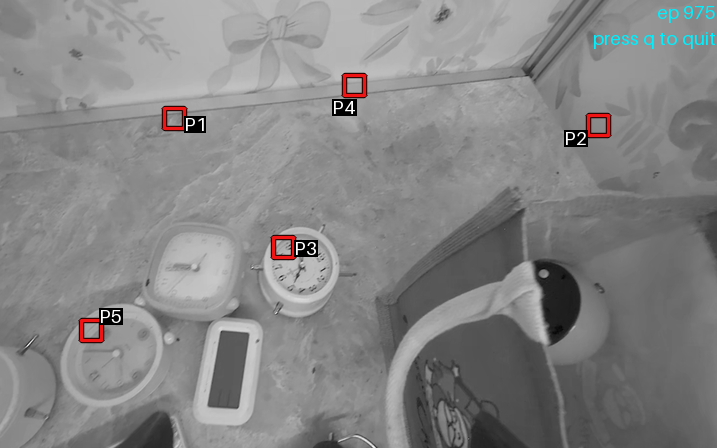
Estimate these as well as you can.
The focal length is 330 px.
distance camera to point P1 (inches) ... 17
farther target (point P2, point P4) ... point P2
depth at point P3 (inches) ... 14
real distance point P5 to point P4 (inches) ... 18
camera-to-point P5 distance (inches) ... 11
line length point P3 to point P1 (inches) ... 9
